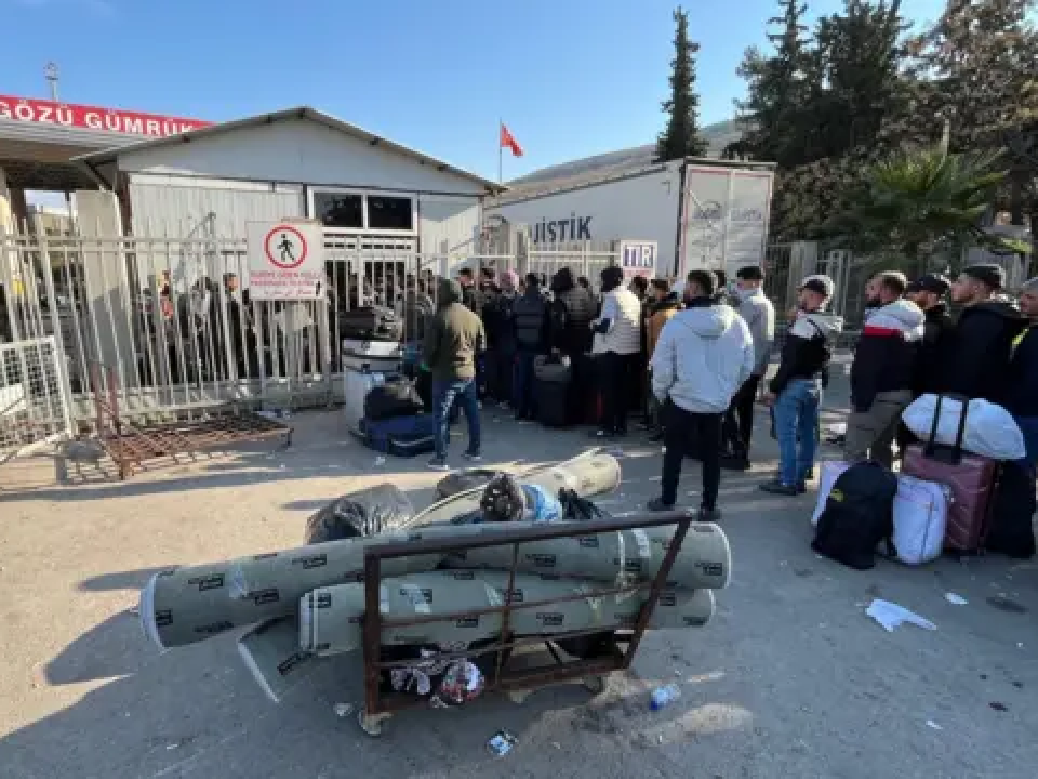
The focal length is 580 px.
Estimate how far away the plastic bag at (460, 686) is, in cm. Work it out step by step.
Edges: (434, 687), (484, 687)
Real size ≈ 19.2 cm
Apparent size = 484 − 434 = 50 px
Distance = focal length × real size ÷ apparent size = 580 × 19.2 ÷ 50 = 222.7 cm
